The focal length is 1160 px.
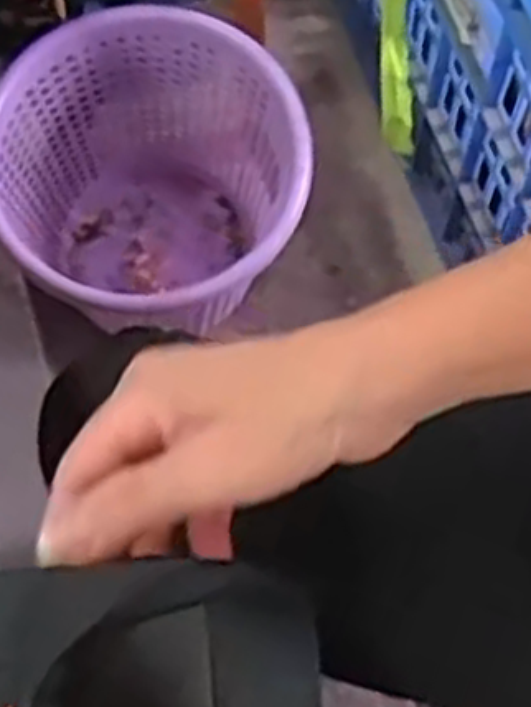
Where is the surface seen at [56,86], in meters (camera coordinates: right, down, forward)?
(-0.186, -0.238, 1.013)

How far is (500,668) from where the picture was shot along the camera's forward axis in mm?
520

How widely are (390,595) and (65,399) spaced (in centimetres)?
21.1

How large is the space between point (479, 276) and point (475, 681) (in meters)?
0.210

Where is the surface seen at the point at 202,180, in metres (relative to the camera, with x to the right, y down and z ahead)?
(-0.068, -0.185, 1.227)

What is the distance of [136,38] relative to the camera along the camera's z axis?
100.5 cm

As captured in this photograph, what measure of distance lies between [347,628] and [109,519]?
187 mm

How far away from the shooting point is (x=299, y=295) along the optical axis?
3.929 ft

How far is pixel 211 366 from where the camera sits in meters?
0.401

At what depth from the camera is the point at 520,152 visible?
2.978 feet

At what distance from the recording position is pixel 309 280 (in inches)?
47.34

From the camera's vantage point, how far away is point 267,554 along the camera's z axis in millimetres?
530

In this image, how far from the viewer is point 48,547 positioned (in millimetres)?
386

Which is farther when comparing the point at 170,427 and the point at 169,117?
the point at 169,117

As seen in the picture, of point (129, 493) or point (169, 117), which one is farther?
point (169, 117)

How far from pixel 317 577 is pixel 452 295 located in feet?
0.598

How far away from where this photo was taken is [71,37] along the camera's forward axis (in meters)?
0.983

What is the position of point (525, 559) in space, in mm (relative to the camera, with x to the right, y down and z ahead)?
(111, 87, 519)

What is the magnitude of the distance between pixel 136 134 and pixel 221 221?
0.458ft

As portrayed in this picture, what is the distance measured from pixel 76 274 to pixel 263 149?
0.259 m
